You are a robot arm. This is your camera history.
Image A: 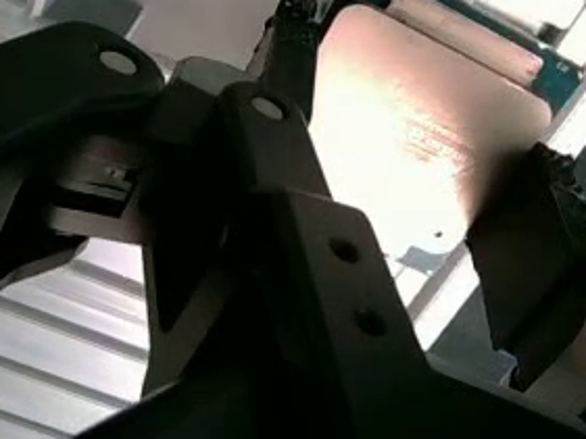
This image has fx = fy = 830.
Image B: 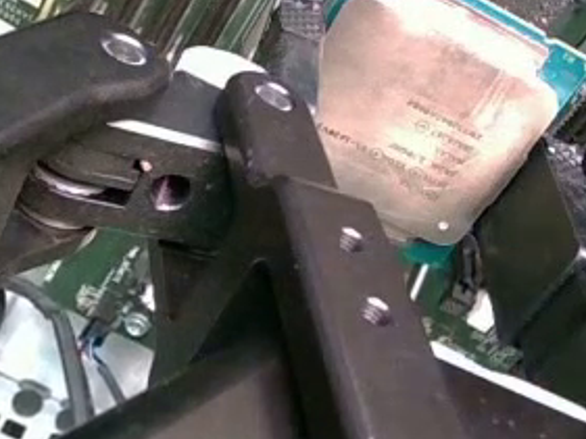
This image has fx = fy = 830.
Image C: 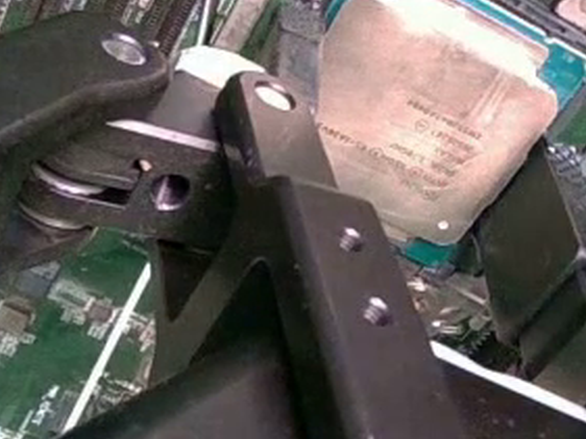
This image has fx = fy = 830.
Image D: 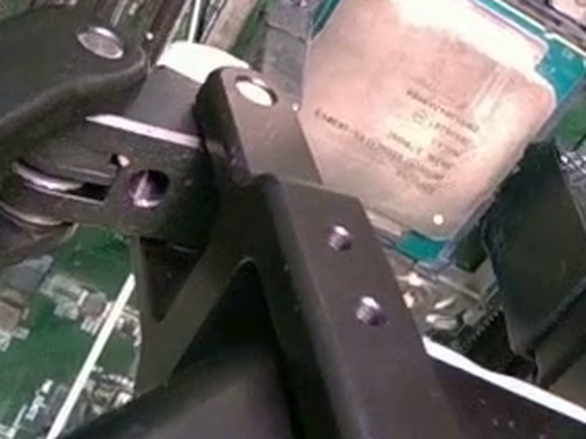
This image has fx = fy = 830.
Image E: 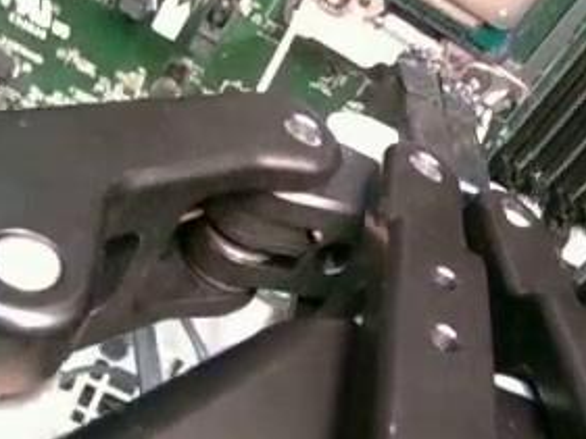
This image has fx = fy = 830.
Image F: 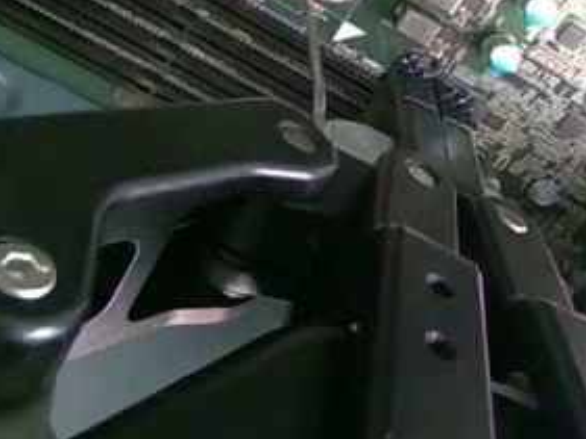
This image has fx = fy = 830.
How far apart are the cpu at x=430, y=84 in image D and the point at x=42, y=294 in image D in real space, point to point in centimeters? 10.1
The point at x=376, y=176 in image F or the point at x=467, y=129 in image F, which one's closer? point at x=376, y=176 in image F
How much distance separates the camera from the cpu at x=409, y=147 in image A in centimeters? 14.5
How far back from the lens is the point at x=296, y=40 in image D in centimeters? 13.1
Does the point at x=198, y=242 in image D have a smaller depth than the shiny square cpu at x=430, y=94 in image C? yes
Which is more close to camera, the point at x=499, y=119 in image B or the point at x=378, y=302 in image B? point at x=378, y=302 in image B
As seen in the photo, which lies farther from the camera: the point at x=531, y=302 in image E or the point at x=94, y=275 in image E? point at x=531, y=302 in image E
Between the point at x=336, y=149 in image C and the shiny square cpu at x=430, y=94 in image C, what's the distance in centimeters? 1.9
